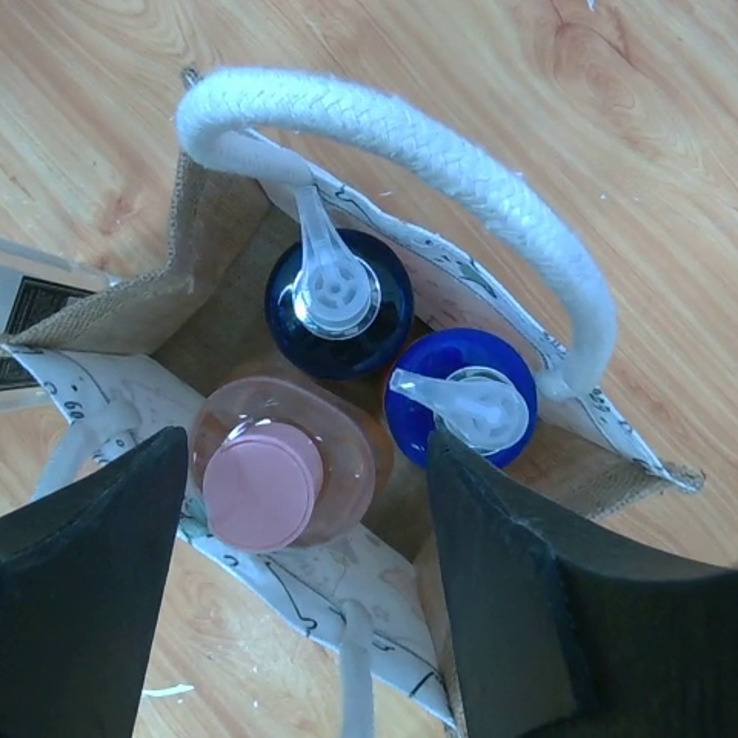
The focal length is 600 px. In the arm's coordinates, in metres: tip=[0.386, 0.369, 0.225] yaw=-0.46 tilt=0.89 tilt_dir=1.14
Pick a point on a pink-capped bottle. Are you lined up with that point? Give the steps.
Pink-capped bottle: at (292, 462)
Going straight down, the gripper lands at: (308, 438)
Gap right in the image: about -0.003 m
Gap up in the image: about -0.005 m
Image right, in the arm's axes = (cos(yaw), sin(yaw)) = (cos(-0.46), sin(-0.46)) = (0.896, -0.444)
Image up, in the arm's axes = (-sin(yaw), cos(yaw)) = (0.444, 0.896)
Move = gap right * image right + gap up * image up = -0.003 * (0.896, -0.444) + (-0.005) * (0.444, 0.896) = (-0.005, -0.003) m
New position = tip + move = (0.386, 0.369) + (-0.005, -0.003) = (0.381, 0.366) m
Length of the move = sqrt((-0.005)^2 + (-0.003)^2) = 0.006 m
Lined up (within 0.02 m)? 0.006 < 0.02, so yes
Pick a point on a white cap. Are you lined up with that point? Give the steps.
White cap: at (480, 408)
Going straight down, the gripper lands at: (308, 438)
Gap right in the image: about 0.048 m
Gap up in the image: about 0.008 m
Image right, in the arm's axes = (cos(yaw), sin(yaw)) = (cos(-0.46), sin(-0.46)) = (0.896, -0.444)
Image up, in the arm's axes = (-sin(yaw), cos(yaw)) = (0.444, 0.896)
Move = gap right * image right + gap up * image up = 0.048 * (0.896, -0.444) + 0.008 * (0.444, 0.896) = (0.047, -0.014) m
New position = tip + move = (0.386, 0.369) + (0.047, -0.014) = (0.433, 0.355) m
Length of the move = sqrt(0.047^2 + (-0.014)^2) = 0.049 m
Lined up (within 0.02 m)? 0.049 >= 0.02, so no
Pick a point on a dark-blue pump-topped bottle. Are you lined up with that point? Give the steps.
Dark-blue pump-topped bottle: at (340, 292)
Going straight down, the gripper lands at: (308, 438)
Gap right in the image: about 0.008 m
Gap up in the image: about 0.041 m
Image right, in the arm's axes = (cos(yaw), sin(yaw)) = (cos(-0.46), sin(-0.46)) = (0.896, -0.444)
Image up, in the arm's axes = (-sin(yaw), cos(yaw)) = (0.444, 0.896)
Move = gap right * image right + gap up * image up = 0.008 * (0.896, -0.444) + 0.041 * (0.444, 0.896) = (0.025, 0.033) m
New position = tip + move = (0.386, 0.369) + (0.025, 0.033) = (0.411, 0.402) m
Length of the move = sqrt(0.025^2 + 0.033^2) = 0.041 m
Lined up (within 0.02 m)? 0.041 >= 0.02, so no
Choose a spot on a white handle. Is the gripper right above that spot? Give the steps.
White handle: at (234, 100)
Going straight down, the gripper lands at: (308, 438)
Gap right in the image: about -0.010 m
Gap up in the image: about 0.068 m
Image right, in the arm's axes = (cos(yaw), sin(yaw)) = (cos(-0.46), sin(-0.46)) = (0.896, -0.444)
Image up, in the arm's axes = (-sin(yaw), cos(yaw)) = (0.444, 0.896)
Move = gap right * image right + gap up * image up = -0.010 * (0.896, -0.444) + 0.068 * (0.444, 0.896) = (0.021, 0.065) m
New position = tip + move = (0.386, 0.369) + (0.021, 0.065) = (0.407, 0.434) m
Length of the move = sqrt(0.021^2 + 0.065^2) = 0.068 m
Lined up (within 0.02 m)? 0.068 >= 0.02, so no
